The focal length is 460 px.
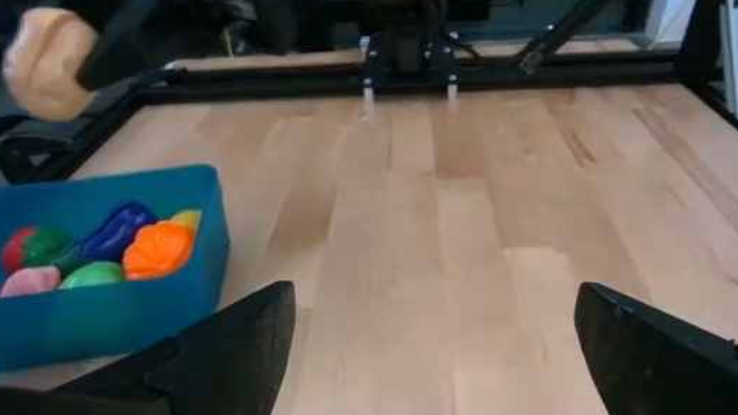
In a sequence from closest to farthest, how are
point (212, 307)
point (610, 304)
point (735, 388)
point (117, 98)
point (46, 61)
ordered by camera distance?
point (735, 388)
point (610, 304)
point (46, 61)
point (212, 307)
point (117, 98)

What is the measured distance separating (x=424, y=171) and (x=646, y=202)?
0.654 feet

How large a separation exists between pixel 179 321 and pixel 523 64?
0.487m

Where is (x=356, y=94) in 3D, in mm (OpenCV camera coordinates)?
(-16, -148, 611)

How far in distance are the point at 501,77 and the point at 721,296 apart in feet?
1.220

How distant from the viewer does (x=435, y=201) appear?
0.410 metres

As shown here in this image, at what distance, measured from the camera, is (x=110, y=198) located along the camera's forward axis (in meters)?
0.366

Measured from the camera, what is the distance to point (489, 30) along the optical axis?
2.708 ft

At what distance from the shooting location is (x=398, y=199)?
41.7 centimetres

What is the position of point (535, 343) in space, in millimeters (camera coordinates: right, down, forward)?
(105, 86, 281)

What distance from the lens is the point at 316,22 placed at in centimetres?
88.0

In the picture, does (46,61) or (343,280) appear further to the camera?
(343,280)

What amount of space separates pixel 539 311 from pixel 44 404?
301mm

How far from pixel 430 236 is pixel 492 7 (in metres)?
0.590

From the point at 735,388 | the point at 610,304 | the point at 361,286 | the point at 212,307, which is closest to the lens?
the point at 735,388

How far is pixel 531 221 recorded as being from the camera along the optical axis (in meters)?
0.376

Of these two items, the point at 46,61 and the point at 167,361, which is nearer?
the point at 167,361

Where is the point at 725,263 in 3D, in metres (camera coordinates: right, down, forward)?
(0.261, 0.041, 0.317)

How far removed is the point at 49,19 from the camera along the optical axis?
25.3 cm

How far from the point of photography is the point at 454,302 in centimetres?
31.4

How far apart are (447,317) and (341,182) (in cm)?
19.0

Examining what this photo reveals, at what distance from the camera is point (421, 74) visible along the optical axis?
23.27 inches

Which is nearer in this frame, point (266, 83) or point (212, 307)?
point (212, 307)
